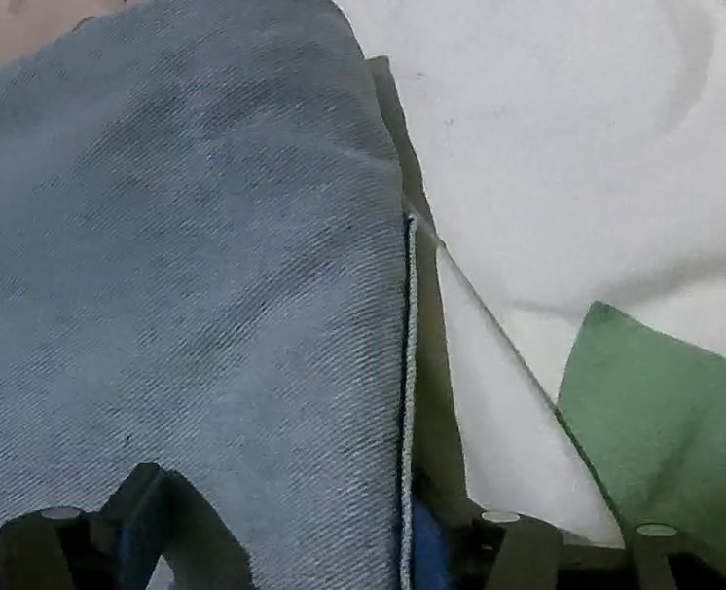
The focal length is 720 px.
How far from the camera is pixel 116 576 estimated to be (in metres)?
0.093

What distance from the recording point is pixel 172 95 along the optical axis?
152mm

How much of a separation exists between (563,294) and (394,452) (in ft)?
0.197

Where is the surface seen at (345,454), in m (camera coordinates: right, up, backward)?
(-0.003, -0.027, -0.121)

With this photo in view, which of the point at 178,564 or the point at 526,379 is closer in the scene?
the point at 178,564

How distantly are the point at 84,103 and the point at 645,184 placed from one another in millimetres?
132

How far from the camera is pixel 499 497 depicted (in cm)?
14.7

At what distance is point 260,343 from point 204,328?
1.4 cm

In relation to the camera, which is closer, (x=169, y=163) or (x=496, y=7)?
(x=169, y=163)

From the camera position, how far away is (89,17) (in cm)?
26.8

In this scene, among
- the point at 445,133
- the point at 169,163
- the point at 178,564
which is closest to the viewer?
the point at 178,564

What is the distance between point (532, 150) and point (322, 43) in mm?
56

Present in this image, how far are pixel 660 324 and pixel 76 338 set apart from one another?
127 mm

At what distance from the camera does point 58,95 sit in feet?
0.541

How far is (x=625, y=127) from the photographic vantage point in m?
0.162

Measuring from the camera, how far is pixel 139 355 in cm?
14.6

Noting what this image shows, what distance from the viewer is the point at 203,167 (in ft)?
0.491

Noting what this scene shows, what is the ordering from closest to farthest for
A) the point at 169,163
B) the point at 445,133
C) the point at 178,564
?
the point at 178,564
the point at 169,163
the point at 445,133

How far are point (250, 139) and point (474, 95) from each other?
6.5cm

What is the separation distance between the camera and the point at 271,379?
0.132 meters

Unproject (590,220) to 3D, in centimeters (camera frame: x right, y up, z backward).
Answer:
(5.2, 1.7, -15.9)

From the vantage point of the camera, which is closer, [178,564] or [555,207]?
[178,564]

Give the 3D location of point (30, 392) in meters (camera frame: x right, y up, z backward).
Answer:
(-0.076, -0.022, -0.155)
